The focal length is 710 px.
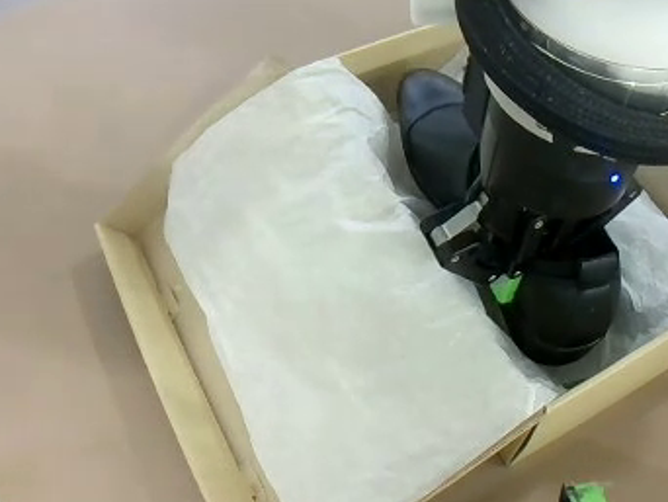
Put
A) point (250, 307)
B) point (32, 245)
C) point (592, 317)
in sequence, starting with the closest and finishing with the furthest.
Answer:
1. point (592, 317)
2. point (250, 307)
3. point (32, 245)

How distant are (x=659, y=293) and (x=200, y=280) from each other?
0.348 meters

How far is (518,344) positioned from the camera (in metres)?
0.438

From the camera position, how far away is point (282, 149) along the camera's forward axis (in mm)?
542

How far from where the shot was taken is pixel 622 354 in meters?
0.467

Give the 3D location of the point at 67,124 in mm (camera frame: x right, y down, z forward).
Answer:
(-281, -135, 706)

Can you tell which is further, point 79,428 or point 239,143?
point 239,143

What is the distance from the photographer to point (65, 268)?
606mm

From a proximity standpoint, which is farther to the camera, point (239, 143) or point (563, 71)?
point (239, 143)

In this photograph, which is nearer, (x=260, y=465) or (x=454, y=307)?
(x=454, y=307)

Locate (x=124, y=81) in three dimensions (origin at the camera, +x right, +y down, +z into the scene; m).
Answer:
(-0.229, -0.186, 0.738)

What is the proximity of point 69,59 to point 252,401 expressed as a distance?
48.9cm

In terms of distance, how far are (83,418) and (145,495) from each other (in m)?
0.084

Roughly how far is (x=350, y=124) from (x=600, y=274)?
225 mm

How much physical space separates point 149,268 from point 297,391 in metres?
0.196

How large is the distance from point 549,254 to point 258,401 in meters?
0.238

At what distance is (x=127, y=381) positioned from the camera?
1.784 feet

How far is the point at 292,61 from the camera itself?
29.11 inches

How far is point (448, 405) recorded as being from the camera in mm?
423

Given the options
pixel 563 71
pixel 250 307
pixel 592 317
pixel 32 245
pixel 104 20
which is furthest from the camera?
pixel 104 20

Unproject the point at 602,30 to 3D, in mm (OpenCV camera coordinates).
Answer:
(86, -72, 211)

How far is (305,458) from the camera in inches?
18.60

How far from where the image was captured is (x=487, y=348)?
1.374ft
